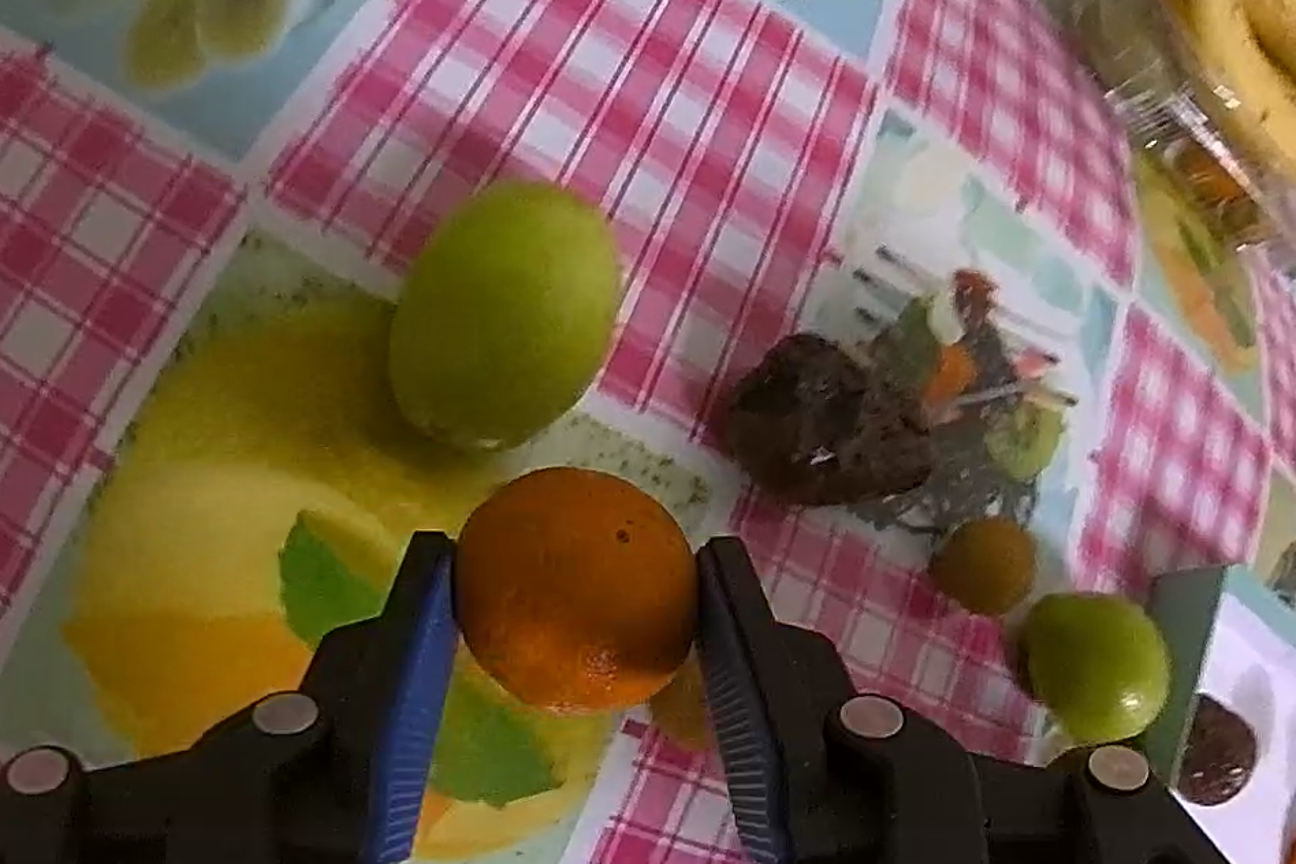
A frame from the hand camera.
Operator: As the frame is displayed, does the orange at [570, 572] sit down or up from the green fruit at [510, 301]?
Robot: Down
Operator: Does the green fruit at [510, 301] have a width below 8.7 cm? (yes/no)
Robot: Yes
